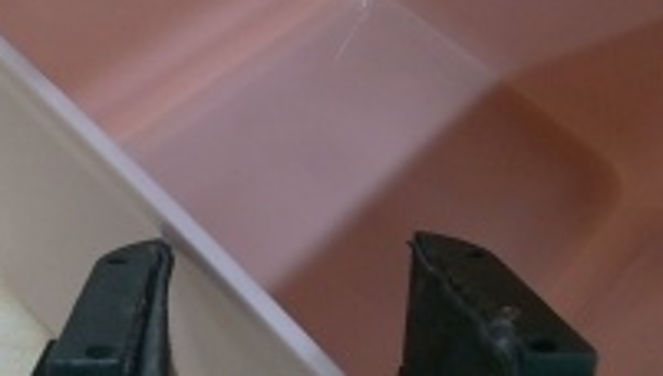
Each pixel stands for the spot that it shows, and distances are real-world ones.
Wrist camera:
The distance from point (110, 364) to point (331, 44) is 23.9 centimeters.
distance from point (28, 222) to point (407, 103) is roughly 16.8 centimeters
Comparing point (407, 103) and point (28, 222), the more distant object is point (407, 103).
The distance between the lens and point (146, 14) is 22.2 centimeters.
